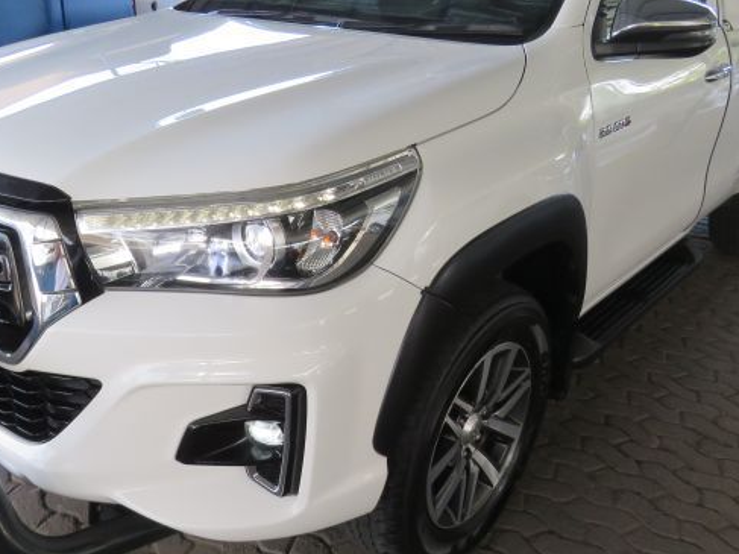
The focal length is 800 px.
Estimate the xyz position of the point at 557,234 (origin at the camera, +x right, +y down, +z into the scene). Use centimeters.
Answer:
(55, -13, 237)

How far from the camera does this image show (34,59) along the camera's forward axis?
246cm

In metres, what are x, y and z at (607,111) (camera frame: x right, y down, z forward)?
(0.76, -0.53, 2.59)

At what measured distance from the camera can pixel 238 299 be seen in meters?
1.68

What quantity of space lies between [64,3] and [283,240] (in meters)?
12.1

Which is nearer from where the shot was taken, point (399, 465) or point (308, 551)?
point (399, 465)

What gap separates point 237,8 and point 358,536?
2038mm

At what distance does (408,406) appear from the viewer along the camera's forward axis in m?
1.96

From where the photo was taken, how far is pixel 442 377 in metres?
2.01

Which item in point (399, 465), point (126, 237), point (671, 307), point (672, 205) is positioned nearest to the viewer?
point (126, 237)

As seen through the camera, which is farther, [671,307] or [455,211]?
[671,307]

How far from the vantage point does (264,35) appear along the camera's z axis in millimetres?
2613

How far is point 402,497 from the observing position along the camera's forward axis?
80.9 inches

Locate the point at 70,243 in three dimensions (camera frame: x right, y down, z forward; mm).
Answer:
(-635, -71, 1671)

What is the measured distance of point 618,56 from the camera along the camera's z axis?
259 centimetres

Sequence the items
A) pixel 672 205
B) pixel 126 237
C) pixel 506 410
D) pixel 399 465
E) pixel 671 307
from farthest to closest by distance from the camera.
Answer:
1. pixel 671 307
2. pixel 672 205
3. pixel 506 410
4. pixel 399 465
5. pixel 126 237

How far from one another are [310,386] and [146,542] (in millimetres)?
588

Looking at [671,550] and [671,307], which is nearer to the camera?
[671,550]

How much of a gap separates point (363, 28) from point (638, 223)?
125cm

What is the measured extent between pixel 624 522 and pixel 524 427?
51 cm

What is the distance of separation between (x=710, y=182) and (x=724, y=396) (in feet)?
3.12

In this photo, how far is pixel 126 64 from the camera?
2.30 metres

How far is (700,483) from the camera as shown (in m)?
3.00
